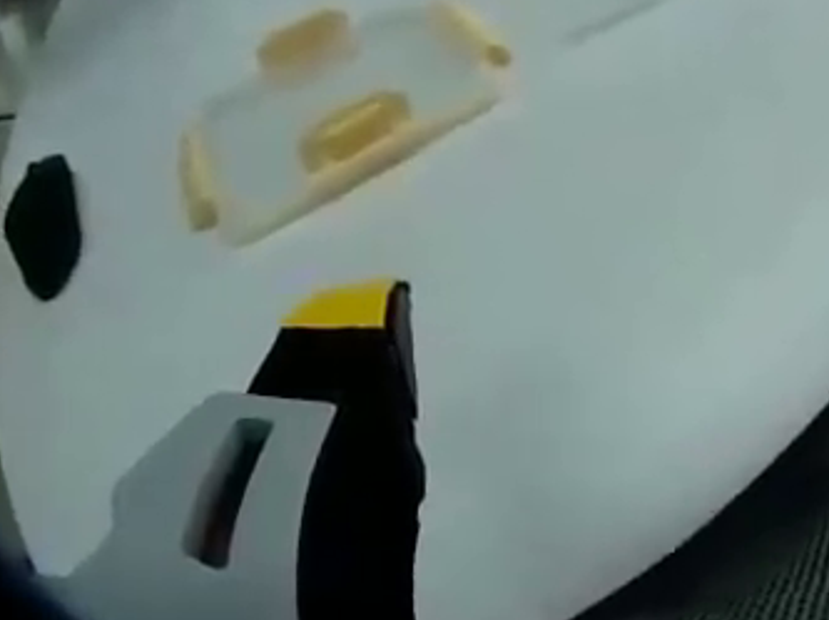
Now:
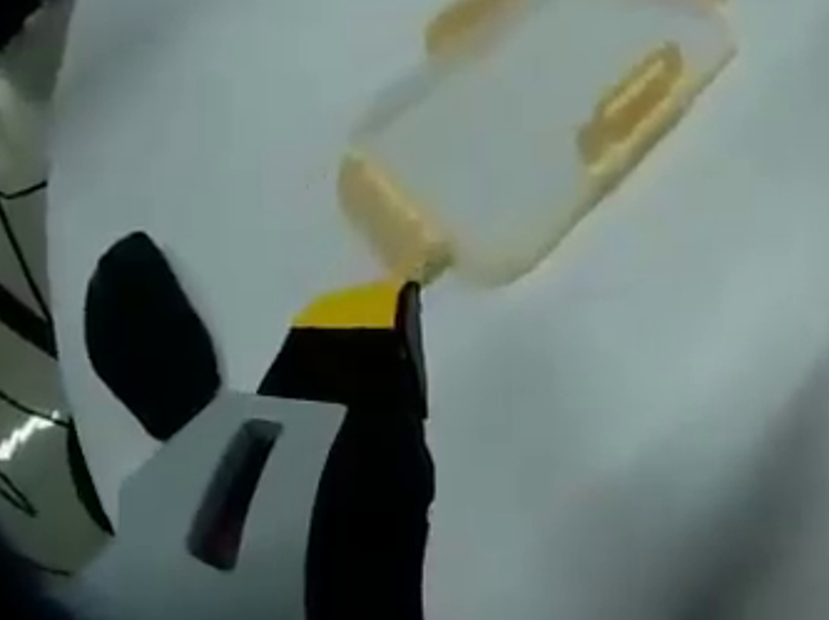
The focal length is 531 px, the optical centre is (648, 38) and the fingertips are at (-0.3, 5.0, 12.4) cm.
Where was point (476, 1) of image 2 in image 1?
[299, 33]
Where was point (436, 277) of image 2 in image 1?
[208, 230]
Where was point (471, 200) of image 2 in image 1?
[247, 181]
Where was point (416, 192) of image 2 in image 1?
[220, 169]
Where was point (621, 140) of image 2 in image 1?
[341, 159]
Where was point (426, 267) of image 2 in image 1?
[203, 219]
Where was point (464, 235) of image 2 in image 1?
[234, 204]
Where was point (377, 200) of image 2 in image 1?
[188, 167]
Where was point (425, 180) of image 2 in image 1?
[228, 161]
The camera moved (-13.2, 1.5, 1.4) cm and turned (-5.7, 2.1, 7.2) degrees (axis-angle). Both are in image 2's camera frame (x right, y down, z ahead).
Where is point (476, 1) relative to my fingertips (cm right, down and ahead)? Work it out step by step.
In image 1: (299, 33)
Lens distortion: too large to triangulate
Depth ≈ 23.7 cm
Right of the camera ≈ -8.0 cm
Down from the camera ≈ -1.7 cm
From the fingertips = (right, down, depth) - fingertips = (-8.0, -1.7, 23.7) - (-0.3, 5.0, 12.4) = (-7.7, -6.7, 11.3) cm
If I closed now, would that point be between the fingertips? no
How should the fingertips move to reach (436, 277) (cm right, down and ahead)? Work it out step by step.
In image 1: (208, 230)
Lens distortion: too large to triangulate
Depth ≈ 16.7 cm
Right of the camera ≈ -7.6 cm
Down from the camera ≈ 8.6 cm
From the fingertips = (right, down, depth) - fingertips = (-7.6, 8.6, 16.7) - (-0.3, 5.0, 12.4) = (-7.3, 3.6, 4.3) cm
If I closed now, would that point be between the fingertips? no
